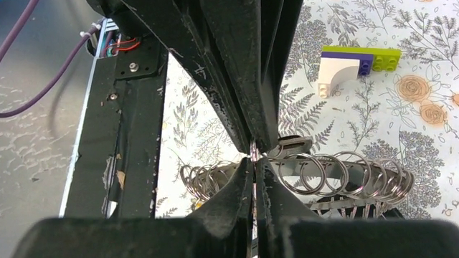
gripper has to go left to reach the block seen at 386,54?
no
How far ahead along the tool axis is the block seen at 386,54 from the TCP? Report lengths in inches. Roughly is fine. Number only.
9
